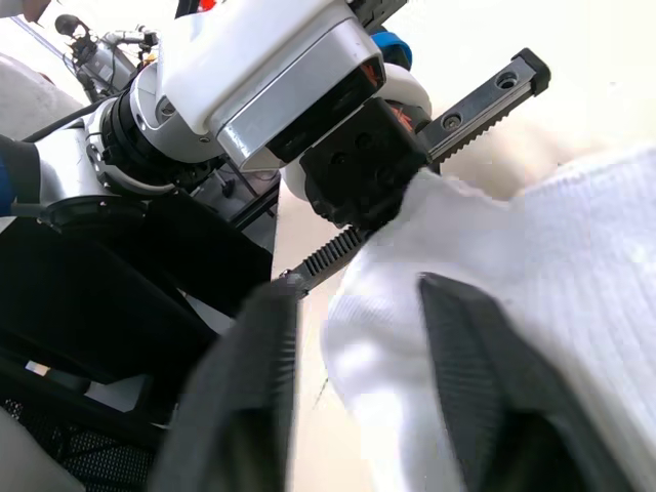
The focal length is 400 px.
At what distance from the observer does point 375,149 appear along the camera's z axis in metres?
0.11

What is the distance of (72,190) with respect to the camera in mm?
244

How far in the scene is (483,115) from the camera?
0.398 ft

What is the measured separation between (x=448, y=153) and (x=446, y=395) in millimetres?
82

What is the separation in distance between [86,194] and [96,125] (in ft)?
0.14

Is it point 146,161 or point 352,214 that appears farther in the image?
point 146,161

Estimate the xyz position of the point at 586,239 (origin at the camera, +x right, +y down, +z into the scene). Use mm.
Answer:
(59, -1, 90)

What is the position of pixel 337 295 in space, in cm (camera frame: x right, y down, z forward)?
(0.3, 1.6, 12.5)

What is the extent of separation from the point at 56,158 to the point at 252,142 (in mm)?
217

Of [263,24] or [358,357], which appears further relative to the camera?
[358,357]

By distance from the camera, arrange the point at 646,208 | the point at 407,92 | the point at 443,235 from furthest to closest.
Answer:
the point at 407,92 → the point at 443,235 → the point at 646,208

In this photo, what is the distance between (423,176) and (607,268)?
0.05m

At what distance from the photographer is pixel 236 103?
0.306ft

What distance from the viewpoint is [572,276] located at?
89 millimetres

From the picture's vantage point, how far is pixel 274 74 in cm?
9.0

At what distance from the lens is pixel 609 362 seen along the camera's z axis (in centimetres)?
7.6

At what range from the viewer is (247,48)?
0.287ft

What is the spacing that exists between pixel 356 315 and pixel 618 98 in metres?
0.14

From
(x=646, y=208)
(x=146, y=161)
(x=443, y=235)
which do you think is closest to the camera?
(x=646, y=208)

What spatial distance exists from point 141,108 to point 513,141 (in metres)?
0.19

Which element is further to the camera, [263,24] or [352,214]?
[352,214]

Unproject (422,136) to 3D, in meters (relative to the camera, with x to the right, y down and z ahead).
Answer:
(0.031, -0.036, 0.131)

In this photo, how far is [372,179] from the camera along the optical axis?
117 millimetres
